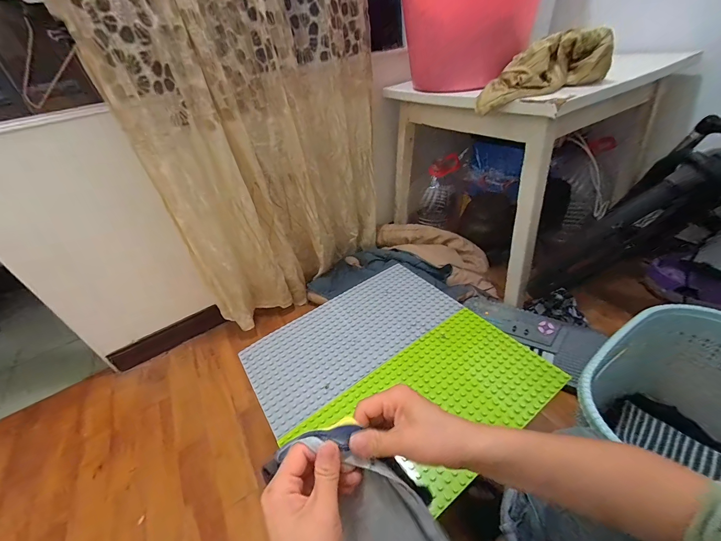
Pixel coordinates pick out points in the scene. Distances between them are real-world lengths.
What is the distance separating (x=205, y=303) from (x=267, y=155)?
562 millimetres

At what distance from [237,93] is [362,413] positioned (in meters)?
0.90

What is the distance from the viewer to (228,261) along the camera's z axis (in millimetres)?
1021

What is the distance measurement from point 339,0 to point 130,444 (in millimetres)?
1424

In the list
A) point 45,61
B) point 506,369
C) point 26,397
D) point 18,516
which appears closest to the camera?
point 506,369

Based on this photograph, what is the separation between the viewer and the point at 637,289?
3.790ft

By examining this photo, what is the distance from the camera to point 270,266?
1.12 m

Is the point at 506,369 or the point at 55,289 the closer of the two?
the point at 506,369

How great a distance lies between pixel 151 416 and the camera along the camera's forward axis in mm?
975

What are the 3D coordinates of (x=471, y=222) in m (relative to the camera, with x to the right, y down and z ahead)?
(0.498, -0.217, 1.374)

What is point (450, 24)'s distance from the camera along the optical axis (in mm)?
903

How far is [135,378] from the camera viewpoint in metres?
1.06

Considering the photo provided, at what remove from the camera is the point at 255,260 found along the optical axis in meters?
1.08

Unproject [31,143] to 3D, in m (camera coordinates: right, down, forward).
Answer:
(-0.787, -0.305, 0.735)

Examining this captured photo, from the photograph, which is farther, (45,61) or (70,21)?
(45,61)

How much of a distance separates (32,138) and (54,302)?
0.46 meters

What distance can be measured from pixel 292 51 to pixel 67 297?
37.94 inches

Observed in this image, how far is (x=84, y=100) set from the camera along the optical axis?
0.79 meters

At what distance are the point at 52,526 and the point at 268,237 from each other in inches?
36.82

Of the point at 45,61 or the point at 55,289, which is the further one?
the point at 55,289

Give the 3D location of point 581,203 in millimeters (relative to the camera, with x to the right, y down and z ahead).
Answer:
(864, -261, 1200)

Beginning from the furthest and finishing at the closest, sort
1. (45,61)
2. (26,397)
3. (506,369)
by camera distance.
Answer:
(26,397)
(45,61)
(506,369)

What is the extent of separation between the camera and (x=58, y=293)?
0.89m
